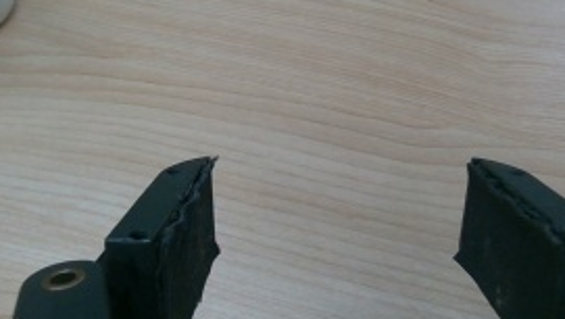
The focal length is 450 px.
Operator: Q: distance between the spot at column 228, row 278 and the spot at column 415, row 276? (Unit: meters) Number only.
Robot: 0.062
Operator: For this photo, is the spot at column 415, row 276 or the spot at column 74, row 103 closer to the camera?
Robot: spot at column 415, row 276
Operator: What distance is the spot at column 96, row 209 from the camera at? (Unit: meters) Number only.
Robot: 0.174
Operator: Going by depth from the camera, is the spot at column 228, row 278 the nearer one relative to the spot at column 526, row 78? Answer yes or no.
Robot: Yes.
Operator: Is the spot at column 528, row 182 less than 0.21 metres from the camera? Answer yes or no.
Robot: Yes.
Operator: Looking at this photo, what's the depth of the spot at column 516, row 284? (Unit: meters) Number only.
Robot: 0.080
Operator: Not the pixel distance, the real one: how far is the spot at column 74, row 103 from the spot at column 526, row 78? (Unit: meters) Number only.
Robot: 0.206
